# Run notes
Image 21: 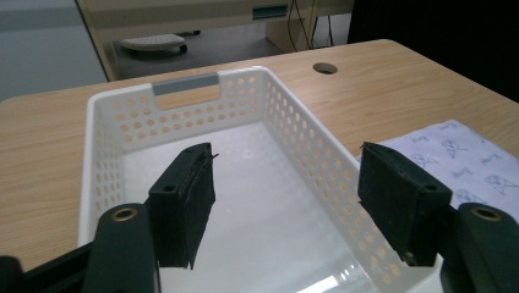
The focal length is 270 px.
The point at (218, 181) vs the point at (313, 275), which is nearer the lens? Going with the point at (313, 275).
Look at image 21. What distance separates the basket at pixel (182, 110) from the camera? I'd estimate 33.0 cm.
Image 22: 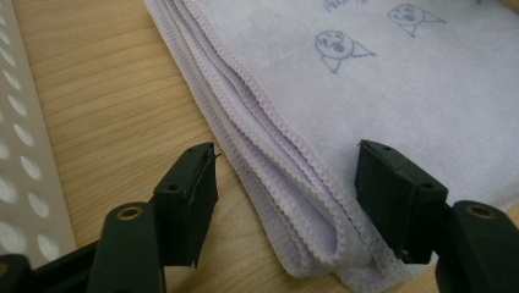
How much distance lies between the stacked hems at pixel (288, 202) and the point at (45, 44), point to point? Just about 16.3 cm.
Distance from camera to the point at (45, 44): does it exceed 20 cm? No
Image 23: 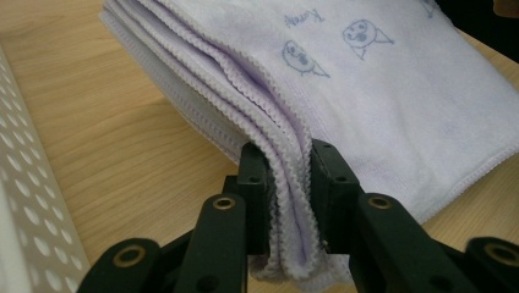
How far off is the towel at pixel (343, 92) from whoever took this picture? Maybe 13.2 cm.
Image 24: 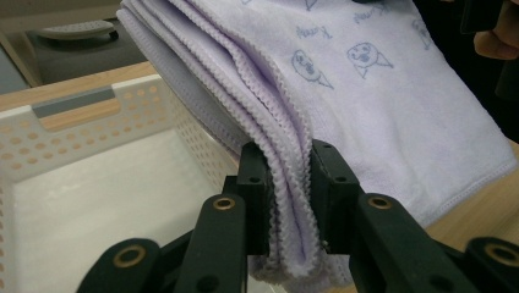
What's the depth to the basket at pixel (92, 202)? Close to 29.3 cm.
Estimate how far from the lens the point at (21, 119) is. 27.1 cm or so.
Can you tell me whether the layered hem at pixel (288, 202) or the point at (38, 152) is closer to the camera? The layered hem at pixel (288, 202), I think.
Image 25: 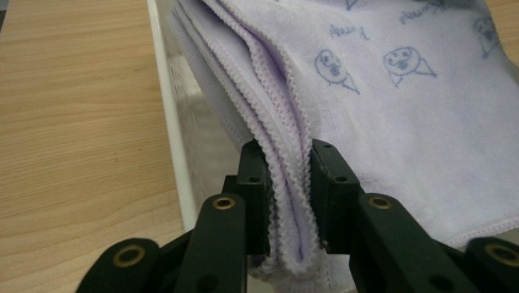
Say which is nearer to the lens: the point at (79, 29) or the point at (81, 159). The point at (81, 159) is in front.
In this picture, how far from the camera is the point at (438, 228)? The point at (438, 228) sits about 12.5 cm away.
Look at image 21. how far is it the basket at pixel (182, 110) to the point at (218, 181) Estimated: 10.1 cm.
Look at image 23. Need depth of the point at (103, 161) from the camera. Roughly 18.2 cm from the viewpoint.
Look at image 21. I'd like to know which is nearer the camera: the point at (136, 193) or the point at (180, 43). Closer: the point at (136, 193)
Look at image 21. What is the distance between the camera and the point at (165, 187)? That's 7.0 cm.
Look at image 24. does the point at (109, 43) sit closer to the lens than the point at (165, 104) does No
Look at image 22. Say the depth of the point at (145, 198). 11.2 cm from the camera.
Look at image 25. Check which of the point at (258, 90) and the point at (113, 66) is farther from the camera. The point at (113, 66) lies farther out.
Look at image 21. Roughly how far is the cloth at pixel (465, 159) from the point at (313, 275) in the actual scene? It comes to 23.4 cm.
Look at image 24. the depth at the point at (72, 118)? Approximately 29.6 cm.
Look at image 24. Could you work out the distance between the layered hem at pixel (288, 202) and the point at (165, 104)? approx 30.2 cm
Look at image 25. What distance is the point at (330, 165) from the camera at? That's 8.3 cm.
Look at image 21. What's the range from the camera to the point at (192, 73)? It's 48.9 cm away.
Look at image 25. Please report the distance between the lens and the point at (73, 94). Close to 23.8 cm.
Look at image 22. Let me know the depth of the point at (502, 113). The camera is 10.2 cm from the point at (502, 113).
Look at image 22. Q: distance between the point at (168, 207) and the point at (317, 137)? Just about 5.3 cm.
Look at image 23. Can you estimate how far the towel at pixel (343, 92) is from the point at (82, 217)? roughly 16.8 cm
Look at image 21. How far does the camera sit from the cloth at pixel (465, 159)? About 31.2 cm from the camera.
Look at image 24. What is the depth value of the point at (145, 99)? Approximately 33.2 cm.
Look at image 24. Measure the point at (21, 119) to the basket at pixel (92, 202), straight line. It's about 10.9 cm.
